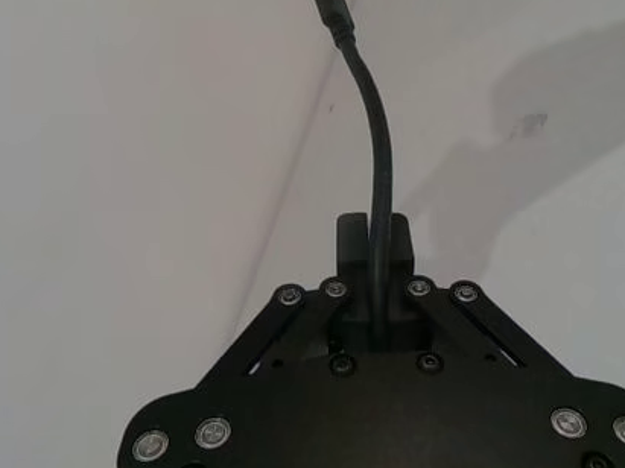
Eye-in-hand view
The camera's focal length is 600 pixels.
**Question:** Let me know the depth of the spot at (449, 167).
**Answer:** 17.3 inches

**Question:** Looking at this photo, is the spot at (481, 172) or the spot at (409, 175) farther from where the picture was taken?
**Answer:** the spot at (409, 175)

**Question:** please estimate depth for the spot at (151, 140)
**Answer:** 22.9 inches

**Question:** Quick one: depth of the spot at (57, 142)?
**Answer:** 20.7 inches

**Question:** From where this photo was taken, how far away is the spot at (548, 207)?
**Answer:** 13.5 inches

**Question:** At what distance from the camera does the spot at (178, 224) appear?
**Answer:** 22.8 inches

